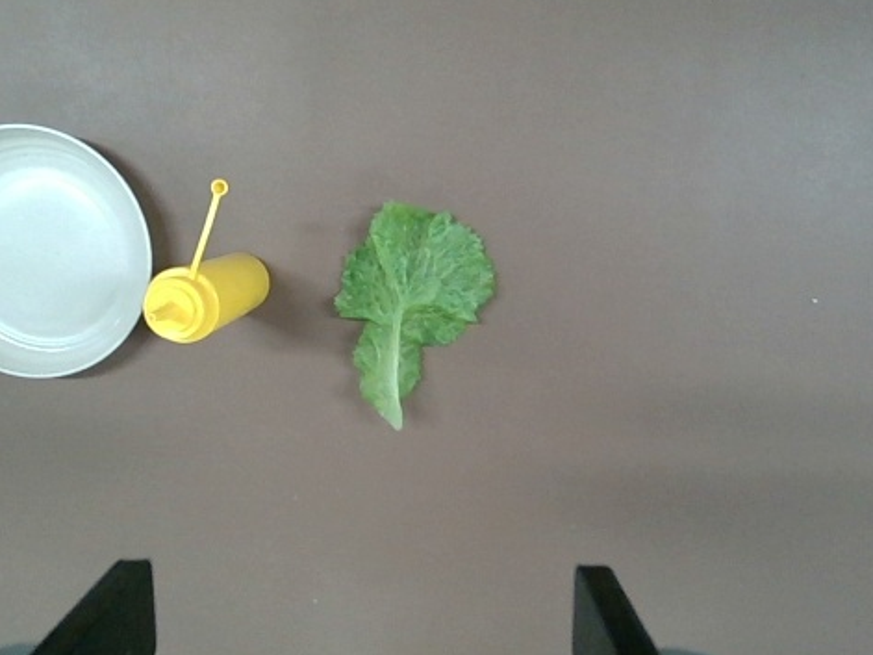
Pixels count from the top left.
> Should a hand pushing the yellow squeeze bottle located at (197,299) toward the gripper rest on its left side, camera's view?
a) no
b) yes
b) yes
> To shift a zoomed-in viewing window from the yellow squeeze bottle located at (197,299) over to the leaf located at (419,279), would the window move right or left?
a) left
b) right
b) right
